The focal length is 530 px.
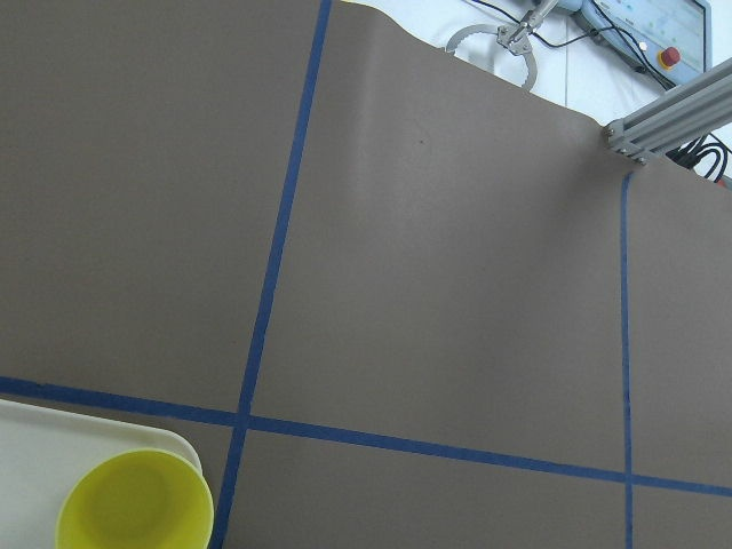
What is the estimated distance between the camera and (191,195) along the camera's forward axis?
41.1 cm

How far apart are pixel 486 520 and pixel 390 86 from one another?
0.409 meters

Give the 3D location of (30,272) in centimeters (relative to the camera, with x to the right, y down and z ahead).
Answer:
(-22.3, -0.3, 35.2)

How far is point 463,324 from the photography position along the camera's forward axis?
1.621ft

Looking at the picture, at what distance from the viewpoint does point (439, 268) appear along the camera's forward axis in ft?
1.627

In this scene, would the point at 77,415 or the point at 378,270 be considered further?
the point at 378,270

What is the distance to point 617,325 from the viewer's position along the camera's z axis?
0.580 m

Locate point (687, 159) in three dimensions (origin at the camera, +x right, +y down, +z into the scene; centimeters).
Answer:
(49.0, -18.0, 80.9)

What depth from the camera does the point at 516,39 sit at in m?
0.707

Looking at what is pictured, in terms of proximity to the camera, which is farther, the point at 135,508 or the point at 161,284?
the point at 161,284

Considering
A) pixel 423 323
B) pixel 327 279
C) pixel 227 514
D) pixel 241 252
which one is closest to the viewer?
pixel 227 514

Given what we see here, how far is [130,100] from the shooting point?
0.407m

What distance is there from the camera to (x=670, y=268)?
64.3 cm

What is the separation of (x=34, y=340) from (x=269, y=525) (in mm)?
204

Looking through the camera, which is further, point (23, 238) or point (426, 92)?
point (426, 92)

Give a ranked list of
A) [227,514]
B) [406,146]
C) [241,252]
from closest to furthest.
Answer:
[227,514]
[241,252]
[406,146]

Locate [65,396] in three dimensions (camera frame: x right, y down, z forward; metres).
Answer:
(-0.196, 0.077, 0.346)

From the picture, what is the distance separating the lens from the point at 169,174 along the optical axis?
1.336 feet

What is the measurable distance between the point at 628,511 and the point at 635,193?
0.360 metres

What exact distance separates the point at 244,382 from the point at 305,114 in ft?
0.778

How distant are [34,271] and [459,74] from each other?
43.4 centimetres

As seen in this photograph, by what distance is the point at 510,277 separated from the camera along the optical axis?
1.741ft

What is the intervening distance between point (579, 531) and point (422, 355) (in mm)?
229
